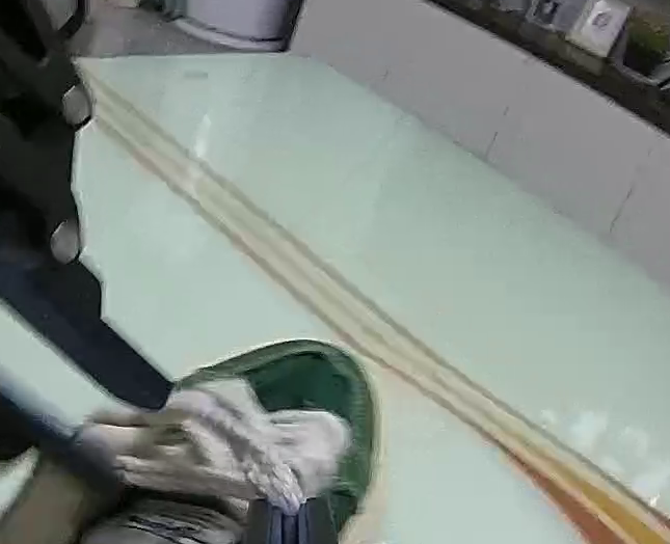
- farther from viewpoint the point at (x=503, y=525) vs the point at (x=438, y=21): The point at (x=438, y=21).
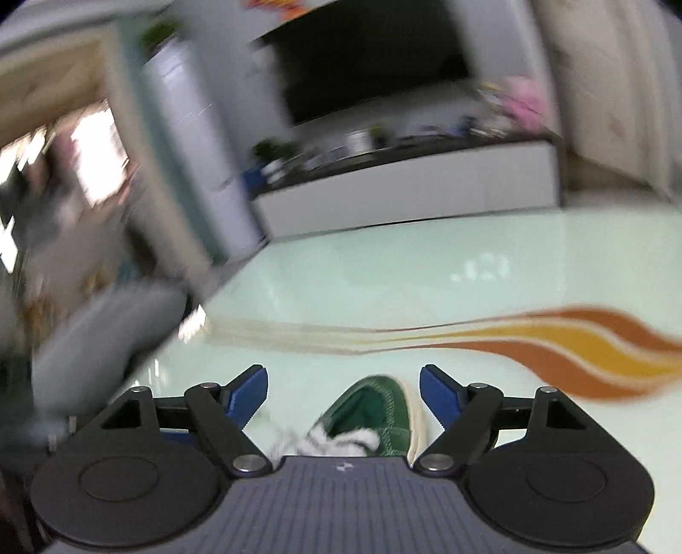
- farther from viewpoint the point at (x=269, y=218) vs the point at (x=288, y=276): The point at (x=269, y=218).
